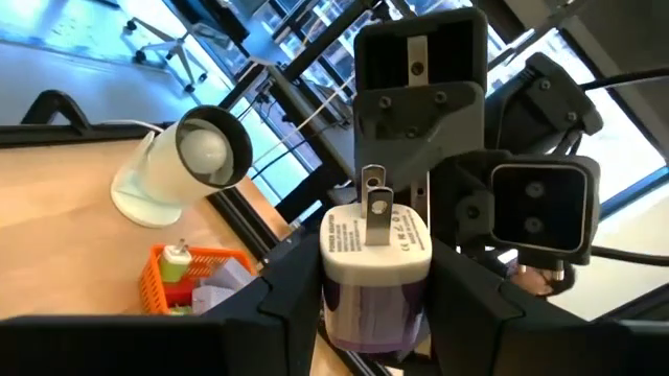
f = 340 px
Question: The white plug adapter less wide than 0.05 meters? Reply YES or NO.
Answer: YES

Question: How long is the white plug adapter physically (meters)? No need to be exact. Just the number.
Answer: 0.05

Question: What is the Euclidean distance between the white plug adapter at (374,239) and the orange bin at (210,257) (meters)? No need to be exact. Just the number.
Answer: 0.44

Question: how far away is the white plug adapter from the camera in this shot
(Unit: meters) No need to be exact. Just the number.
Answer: 0.09

